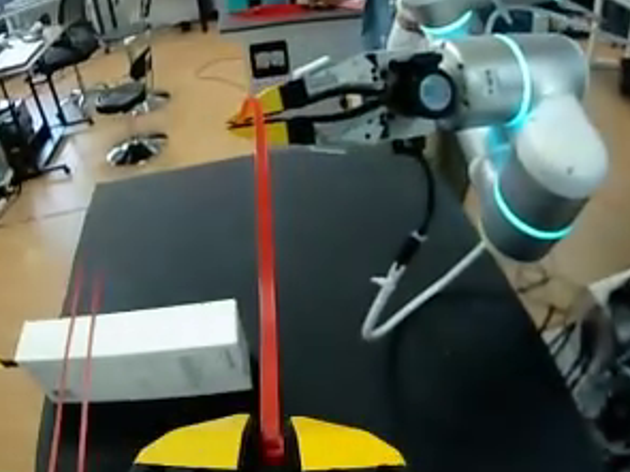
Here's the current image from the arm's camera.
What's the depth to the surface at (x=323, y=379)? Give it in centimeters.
Roughly 55.1 cm.
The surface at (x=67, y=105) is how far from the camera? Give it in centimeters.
Roughly 302.5 cm.
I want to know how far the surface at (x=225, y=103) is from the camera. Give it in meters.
Roughly 2.878 m.
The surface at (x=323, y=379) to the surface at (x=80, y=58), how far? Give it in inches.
Roughly 116.2 in.
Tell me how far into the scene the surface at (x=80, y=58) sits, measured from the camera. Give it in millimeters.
Roughly 2611 mm.
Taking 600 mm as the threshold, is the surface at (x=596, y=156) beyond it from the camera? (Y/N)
N.
